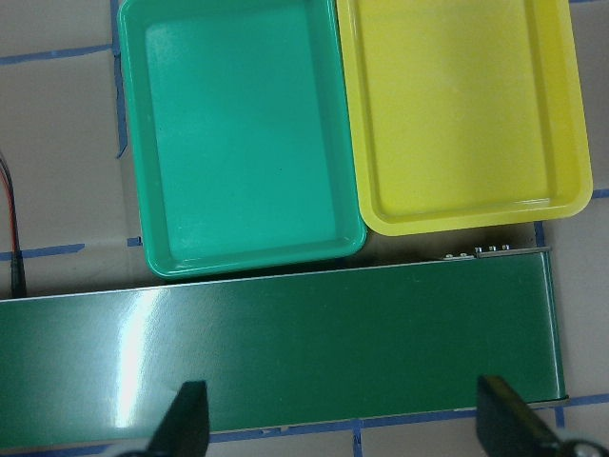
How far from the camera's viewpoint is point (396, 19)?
0.528 metres

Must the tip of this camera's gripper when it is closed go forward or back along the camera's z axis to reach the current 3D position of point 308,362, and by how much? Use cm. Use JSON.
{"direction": "forward", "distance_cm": 28.5}

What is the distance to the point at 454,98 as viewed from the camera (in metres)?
0.524

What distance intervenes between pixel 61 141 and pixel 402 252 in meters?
0.429

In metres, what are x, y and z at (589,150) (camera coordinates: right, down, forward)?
(0.334, -0.092, 0.520)

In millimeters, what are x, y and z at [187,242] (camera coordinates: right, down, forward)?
(-139, 16, 520)

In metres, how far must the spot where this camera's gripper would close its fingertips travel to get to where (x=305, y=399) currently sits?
0.306

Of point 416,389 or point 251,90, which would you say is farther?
point 251,90

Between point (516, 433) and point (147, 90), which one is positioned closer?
point (516, 433)

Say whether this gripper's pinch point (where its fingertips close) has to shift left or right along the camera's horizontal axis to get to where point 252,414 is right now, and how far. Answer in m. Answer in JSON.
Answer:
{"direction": "left", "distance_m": 0.066}

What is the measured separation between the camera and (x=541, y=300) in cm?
44.5

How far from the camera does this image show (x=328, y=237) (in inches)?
20.46

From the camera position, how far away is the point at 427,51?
1.727 ft

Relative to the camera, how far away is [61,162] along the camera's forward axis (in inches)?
20.88

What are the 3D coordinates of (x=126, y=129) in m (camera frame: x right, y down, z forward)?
(-0.216, -0.119, 0.531)

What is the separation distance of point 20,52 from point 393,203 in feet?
1.601

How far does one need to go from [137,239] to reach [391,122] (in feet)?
1.087

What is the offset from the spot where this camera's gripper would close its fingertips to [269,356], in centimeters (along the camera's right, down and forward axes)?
(-4.9, 7.1, 28.6)

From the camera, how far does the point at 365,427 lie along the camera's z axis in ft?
1.680

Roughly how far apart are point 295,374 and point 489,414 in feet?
1.083

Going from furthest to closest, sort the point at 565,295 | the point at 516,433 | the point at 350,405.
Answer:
the point at 565,295, the point at 350,405, the point at 516,433

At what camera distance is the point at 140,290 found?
451 millimetres

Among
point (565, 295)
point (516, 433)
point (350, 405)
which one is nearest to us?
point (516, 433)

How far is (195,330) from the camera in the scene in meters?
0.448

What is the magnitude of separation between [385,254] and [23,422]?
0.421 meters

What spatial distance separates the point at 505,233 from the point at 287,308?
273 mm
